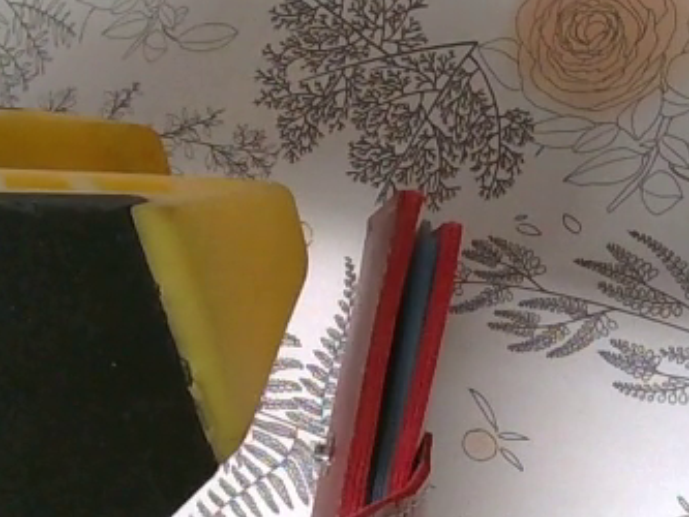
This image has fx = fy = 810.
the surface at x=63, y=19 vs the surface at x=472, y=145 nearer	the surface at x=472, y=145
closer one (the surface at x=257, y=191, the surface at x=555, y=302)	the surface at x=257, y=191
estimated depth of the surface at x=40, y=329	8.4 cm
closest to lens, the surface at x=133, y=408 or the surface at x=458, y=25	the surface at x=133, y=408
dist the surface at x=458, y=25 to the surface at x=63, y=19	13.5 cm
